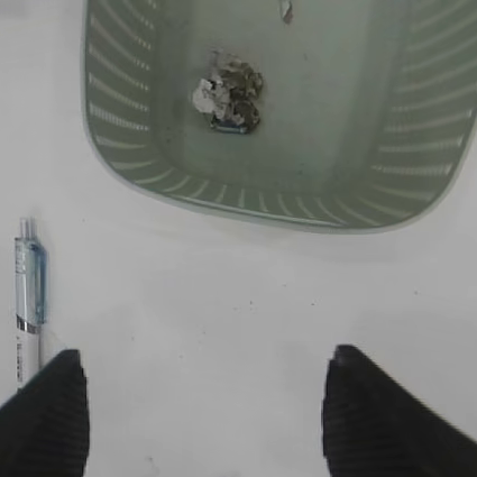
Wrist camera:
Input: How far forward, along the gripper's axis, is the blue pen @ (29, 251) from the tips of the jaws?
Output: 0.178 metres
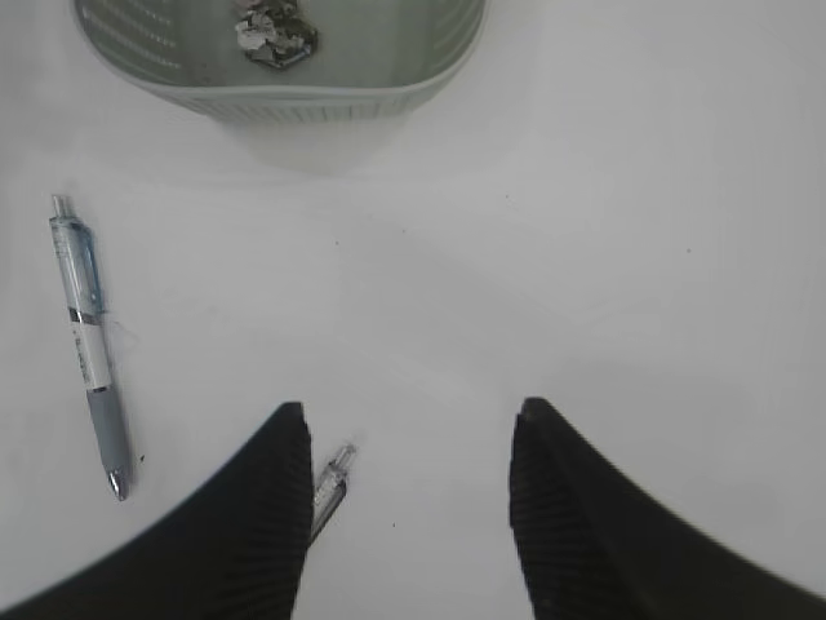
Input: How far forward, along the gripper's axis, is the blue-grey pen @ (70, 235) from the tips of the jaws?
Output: 0.191 metres
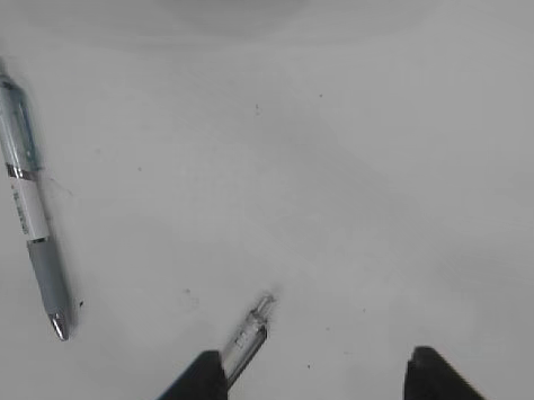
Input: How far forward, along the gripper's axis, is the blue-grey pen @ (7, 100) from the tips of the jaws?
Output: 0.189 metres
